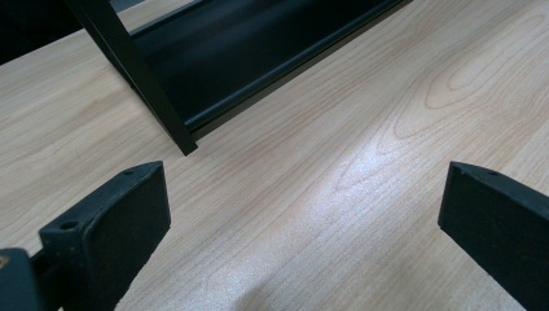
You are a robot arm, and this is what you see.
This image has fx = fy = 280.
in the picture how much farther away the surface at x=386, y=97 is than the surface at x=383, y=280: 6.2 cm
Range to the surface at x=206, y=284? 10.7 cm
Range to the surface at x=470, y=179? 7.4 cm
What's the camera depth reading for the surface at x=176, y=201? 13.8 cm
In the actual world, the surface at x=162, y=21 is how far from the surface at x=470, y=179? 31.9 cm
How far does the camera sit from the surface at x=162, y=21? 29.8 cm
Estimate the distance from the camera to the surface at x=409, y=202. 11.2 cm
